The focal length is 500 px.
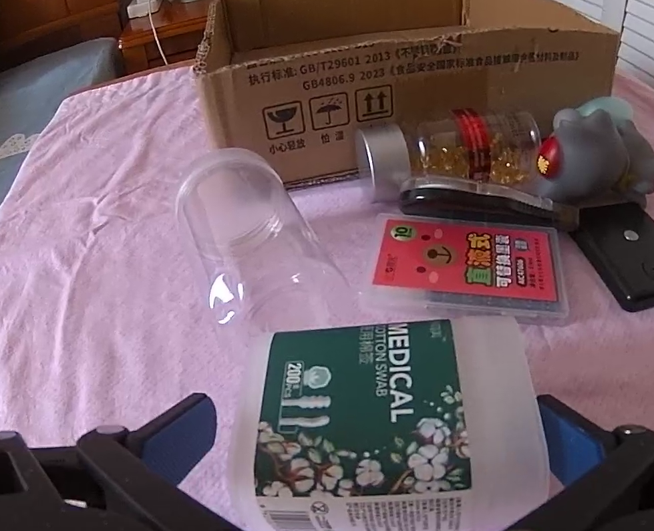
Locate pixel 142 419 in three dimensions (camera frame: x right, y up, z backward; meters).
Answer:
(-0.072, -0.058, -0.177)

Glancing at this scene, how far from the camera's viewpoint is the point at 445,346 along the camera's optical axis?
13.7 centimetres

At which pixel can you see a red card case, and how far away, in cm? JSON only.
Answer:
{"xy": [466, 260], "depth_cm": 20.7}

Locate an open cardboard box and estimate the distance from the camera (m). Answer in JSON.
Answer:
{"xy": [399, 53], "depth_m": 0.234}

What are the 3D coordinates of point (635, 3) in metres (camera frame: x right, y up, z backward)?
(0.422, 0.377, -0.528)

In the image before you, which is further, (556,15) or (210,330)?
(556,15)

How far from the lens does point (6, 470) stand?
7.7 centimetres

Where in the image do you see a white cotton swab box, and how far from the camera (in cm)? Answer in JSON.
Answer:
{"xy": [391, 421], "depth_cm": 12.2}

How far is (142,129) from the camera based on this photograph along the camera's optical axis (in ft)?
1.19

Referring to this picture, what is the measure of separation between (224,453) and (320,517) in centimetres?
6.3

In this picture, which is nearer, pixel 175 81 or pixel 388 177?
pixel 388 177

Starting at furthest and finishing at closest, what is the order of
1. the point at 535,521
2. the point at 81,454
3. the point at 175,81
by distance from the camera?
the point at 175,81 > the point at 81,454 > the point at 535,521

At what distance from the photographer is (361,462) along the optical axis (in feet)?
0.38

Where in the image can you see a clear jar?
(253,227)

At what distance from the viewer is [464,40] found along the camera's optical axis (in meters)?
0.23

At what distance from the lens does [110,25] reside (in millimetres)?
946

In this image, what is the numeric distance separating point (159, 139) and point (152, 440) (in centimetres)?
28.7

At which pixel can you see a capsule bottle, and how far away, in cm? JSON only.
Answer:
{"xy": [447, 145], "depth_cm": 23.1}

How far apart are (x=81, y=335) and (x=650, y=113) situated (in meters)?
0.42

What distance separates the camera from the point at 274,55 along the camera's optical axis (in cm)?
42.3

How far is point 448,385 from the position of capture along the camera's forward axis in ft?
0.42

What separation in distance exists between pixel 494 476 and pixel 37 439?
0.17 metres
